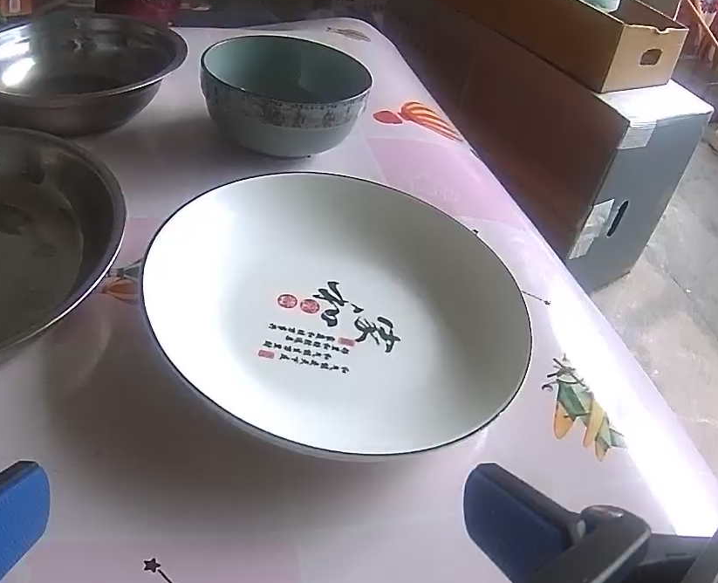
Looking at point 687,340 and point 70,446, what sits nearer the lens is point 70,446.
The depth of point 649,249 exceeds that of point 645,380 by 1.088m.
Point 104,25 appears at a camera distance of 0.483m.
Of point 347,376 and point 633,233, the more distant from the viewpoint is point 633,233.
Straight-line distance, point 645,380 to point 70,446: 0.321m.
